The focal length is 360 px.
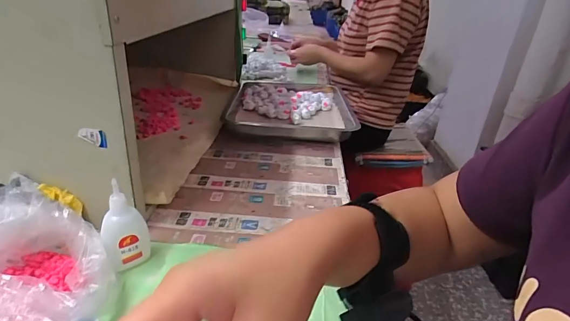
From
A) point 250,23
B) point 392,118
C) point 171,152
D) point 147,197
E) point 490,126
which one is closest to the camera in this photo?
point 147,197

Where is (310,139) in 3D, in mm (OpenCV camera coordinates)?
(44, -36, 626)

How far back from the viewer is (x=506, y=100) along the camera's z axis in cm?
132.9

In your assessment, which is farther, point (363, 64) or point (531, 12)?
point (531, 12)

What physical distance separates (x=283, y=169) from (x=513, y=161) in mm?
344

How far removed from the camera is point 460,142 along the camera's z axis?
1805 mm

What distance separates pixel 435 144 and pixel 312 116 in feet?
4.118

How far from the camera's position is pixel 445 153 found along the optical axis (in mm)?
1800

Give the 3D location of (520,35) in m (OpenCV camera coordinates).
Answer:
(0.825, -0.437, 1.257)

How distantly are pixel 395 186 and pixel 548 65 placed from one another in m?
0.727

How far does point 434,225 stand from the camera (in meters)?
0.307

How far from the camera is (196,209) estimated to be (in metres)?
0.465

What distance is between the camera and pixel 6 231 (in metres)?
0.328

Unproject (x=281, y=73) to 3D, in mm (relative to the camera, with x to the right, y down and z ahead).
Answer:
(-9, -220, 912)

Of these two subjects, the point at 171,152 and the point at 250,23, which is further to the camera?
the point at 250,23

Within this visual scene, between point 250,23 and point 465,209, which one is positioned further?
point 250,23

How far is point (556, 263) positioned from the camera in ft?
0.645

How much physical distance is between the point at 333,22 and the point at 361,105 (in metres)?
1.428

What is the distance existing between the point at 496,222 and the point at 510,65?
1.263 meters

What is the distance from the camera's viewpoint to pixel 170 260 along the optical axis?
14.74 inches

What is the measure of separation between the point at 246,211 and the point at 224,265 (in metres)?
0.290

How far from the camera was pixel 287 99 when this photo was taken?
74.2 cm

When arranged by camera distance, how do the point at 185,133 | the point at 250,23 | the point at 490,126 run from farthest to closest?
the point at 490,126
the point at 250,23
the point at 185,133
